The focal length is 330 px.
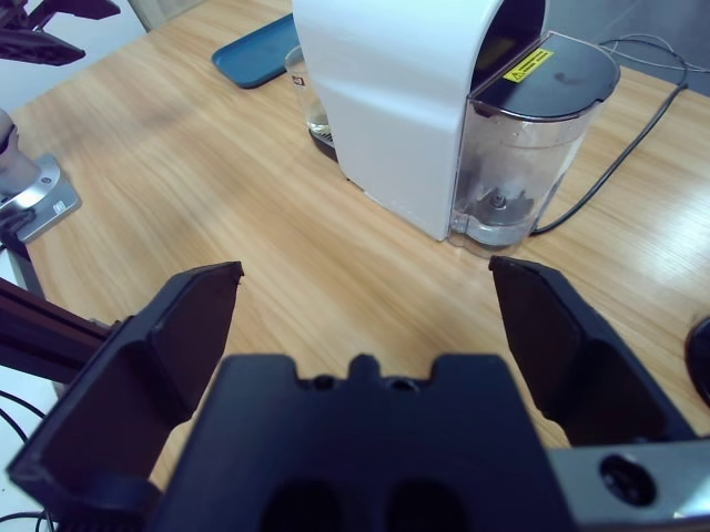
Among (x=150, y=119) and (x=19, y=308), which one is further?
(x=150, y=119)

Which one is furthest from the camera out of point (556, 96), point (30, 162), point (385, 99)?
point (30, 162)

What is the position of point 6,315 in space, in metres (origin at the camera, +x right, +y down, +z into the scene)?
(-0.236, 0.023, 0.209)

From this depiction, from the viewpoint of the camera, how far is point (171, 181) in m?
0.48

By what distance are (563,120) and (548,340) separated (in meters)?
0.18

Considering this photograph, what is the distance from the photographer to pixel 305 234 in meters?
0.40

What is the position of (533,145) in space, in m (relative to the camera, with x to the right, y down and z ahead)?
(0.115, -0.092, 0.224)

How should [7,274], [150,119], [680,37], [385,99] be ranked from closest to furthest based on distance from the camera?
1. [385,99]
2. [7,274]
3. [150,119]
4. [680,37]

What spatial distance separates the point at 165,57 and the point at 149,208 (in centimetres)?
45.5

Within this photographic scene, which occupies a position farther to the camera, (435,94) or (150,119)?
(150,119)

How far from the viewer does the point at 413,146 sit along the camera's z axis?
11.40 inches

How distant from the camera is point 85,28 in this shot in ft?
2.48

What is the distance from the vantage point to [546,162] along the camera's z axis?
239mm

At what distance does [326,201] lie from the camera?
1.388 feet

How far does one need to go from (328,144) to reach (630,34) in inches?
90.42

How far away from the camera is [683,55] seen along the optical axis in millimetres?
1597

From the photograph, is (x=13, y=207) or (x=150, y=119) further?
(x=150, y=119)

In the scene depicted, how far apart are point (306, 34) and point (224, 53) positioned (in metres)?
0.47

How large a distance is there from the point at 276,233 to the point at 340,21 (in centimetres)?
22.6

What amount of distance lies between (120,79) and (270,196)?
54.3cm

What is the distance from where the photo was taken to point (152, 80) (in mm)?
646

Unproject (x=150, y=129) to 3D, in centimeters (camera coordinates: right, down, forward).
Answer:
(-36.7, -26.1, 56.1)

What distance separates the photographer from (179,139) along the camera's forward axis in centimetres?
53.4
